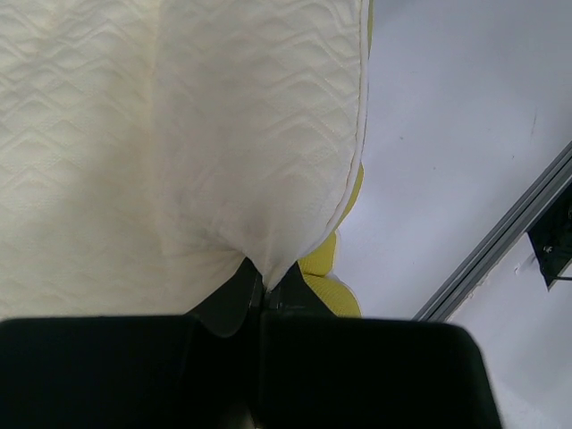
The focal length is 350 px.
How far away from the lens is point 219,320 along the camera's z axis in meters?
0.074

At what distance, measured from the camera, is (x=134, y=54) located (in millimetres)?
250

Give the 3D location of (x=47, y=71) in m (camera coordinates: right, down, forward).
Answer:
(-0.166, -0.102, 0.242)

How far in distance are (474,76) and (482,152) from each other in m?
0.094

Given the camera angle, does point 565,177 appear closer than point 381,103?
No

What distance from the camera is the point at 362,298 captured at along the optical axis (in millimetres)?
403

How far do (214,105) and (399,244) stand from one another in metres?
0.300

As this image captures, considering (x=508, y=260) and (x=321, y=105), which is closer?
(x=321, y=105)

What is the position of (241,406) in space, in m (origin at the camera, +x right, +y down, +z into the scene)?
(-0.009, 0.038, 0.070)

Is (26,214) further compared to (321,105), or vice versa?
(26,214)

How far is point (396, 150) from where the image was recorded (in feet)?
1.272

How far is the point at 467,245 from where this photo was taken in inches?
18.20

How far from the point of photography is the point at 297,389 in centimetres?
3.0

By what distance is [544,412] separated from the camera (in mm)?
606

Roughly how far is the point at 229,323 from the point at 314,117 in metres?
0.116

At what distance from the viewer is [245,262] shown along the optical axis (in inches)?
4.75

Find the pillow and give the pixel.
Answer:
(179, 134)

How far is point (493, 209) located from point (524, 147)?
0.314 feet
